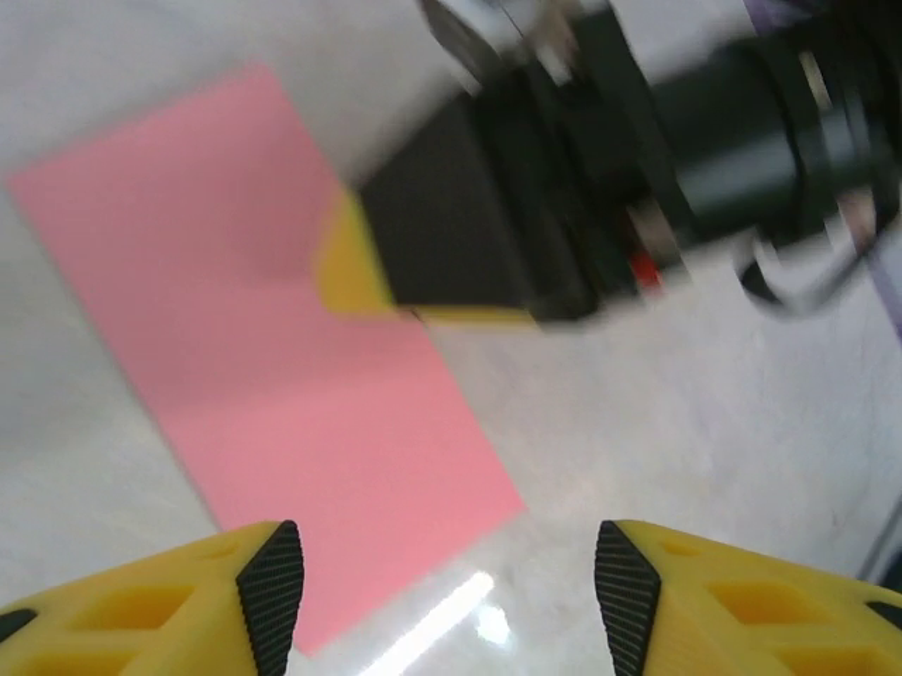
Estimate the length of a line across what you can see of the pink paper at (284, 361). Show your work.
Actual span ≈ 20.7 cm
Edge pixels: (135, 123), (419, 575)
Span in the image = √((419 − 135)² + (575 − 123)²) = 534 px
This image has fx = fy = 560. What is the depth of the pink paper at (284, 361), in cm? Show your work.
Distance = focal length × actual span ÷ span in the image = 560 × 20.7 ÷ 534 = 21.7 cm
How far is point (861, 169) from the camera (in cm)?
13.6
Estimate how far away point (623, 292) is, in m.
0.137
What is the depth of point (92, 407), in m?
0.180
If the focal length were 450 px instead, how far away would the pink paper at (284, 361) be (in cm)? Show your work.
Distance = focal length × actual span ÷ span in the image = 450 × 20.7 ÷ 534 = 17.4 cm
